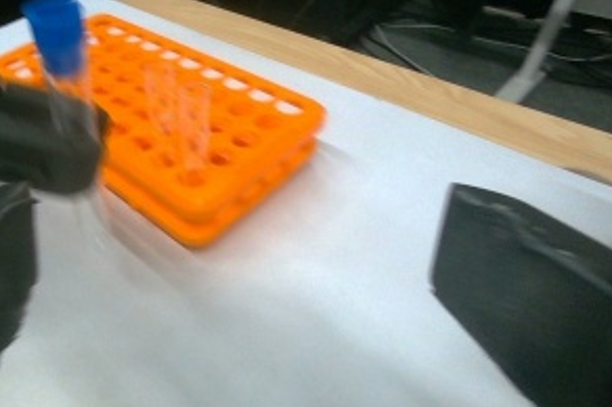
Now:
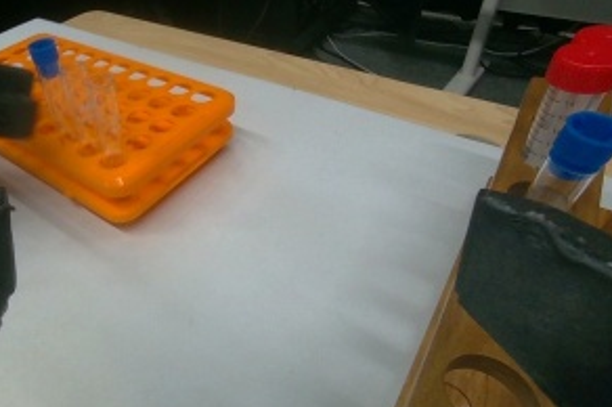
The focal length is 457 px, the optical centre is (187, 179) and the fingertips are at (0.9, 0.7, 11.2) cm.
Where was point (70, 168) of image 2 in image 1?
[139, 177]
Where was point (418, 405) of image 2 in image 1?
out of view
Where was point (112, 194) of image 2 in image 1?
[190, 215]
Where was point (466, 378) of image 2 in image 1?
out of view
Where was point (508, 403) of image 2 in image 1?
out of view
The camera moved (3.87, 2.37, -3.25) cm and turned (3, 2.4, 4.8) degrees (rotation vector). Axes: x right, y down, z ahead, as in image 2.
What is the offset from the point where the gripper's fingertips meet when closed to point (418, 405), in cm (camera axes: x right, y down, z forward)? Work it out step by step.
In image 1: out of view, so can't triangulate
Estimated depth ≈ 12.2 cm
Right of the camera = (x − centre x) × depth / focal length = (418 − 187) × 12.2 / 457 = 6.2 cm
Down from the camera = (y − centre y) × depth / focal length = (405 − 179) × 12.2 / 457 = 6.0 cm
Offset = (right, down, depth) − fingertips = (6.2, 6.0, 12.2) − (0.9, 0.7, 11.2) = (5.3, 5.3, 1.0) cm
Would the fingertips close on that exact spot? no
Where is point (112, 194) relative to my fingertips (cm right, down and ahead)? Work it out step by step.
In image 1: (190, 215)
Lens distortion: small
With the camera's turn undone = (190, 215) rotated by (-3, -2.4, -4.8) degrees = (175, 240)
Shift in x = 175 − 112 = 63 px
Pixels from centre = 175 − 187 = -12 px
Depth = (focal length × move right − pixels from centre × move ahead) / shift = (457 × 3.87 − (-12) × (-3.25)) / 63 = (1768.59 − 39) / 63 = 1729.59 / 63 = 27.5 cm
Right of the camera = (x − centre x) × depth / focal length = (112 − 187) × 27.5 / 457 = -4.5 cm
Down from the camera = (y − centre y) × depth / focal length = (194 − 179) × 27.5 / 457 = 0.9 cm
Offset = (right, down, depth) − fingertips = (-4.5, 0.9, 27.5) − (0.9, 0.7, 11.2) = (-5.4, 0.2, 16.3) cm
Would the fingertips close on that exact spot? no
